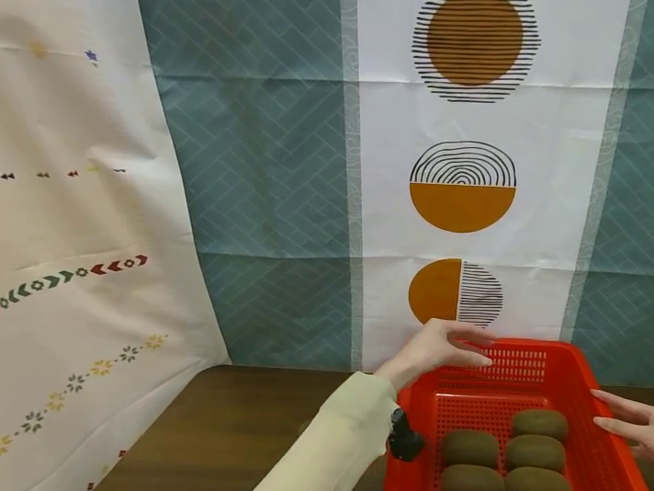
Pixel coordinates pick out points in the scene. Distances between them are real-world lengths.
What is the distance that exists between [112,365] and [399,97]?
58.7 cm

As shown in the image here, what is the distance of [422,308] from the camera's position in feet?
2.253

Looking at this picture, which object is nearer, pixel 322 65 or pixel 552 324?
pixel 322 65

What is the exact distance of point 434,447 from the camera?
0.556m

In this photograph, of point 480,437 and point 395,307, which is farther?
point 395,307

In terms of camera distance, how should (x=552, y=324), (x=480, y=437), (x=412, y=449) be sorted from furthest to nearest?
(x=552, y=324) → (x=480, y=437) → (x=412, y=449)

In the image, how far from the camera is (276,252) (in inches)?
27.24

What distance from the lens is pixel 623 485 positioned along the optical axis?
1.254 feet

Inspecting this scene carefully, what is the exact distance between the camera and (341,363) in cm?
77.3

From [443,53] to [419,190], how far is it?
197 millimetres

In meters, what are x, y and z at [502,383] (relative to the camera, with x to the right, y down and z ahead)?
(0.275, 0.243, 0.636)

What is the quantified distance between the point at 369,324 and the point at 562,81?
491 millimetres

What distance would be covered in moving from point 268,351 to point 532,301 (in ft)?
1.532

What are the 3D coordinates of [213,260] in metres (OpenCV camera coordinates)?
(-0.172, 0.028, 0.721)

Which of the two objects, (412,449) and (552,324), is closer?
(412,449)

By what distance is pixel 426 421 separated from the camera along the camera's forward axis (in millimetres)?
602

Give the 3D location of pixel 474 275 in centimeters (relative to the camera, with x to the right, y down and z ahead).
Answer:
(22.7, 4.9, 64.2)

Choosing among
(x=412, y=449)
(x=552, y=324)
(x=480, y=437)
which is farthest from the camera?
(x=552, y=324)

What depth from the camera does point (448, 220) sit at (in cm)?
63.5

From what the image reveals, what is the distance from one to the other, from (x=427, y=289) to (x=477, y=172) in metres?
0.214

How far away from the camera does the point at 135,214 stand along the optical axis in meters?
0.664

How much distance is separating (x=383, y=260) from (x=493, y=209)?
7.44 inches

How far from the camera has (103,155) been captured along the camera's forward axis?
63.3 centimetres
